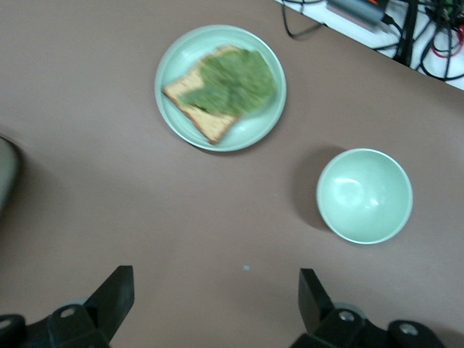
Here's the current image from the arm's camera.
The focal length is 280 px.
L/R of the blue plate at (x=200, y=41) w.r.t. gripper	Left.
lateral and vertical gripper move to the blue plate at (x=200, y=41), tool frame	Left 45 mm, up 254 mm.
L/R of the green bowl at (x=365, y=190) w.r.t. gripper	Right.
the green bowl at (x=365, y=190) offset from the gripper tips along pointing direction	276 mm.
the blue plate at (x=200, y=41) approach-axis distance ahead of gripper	309 mm.
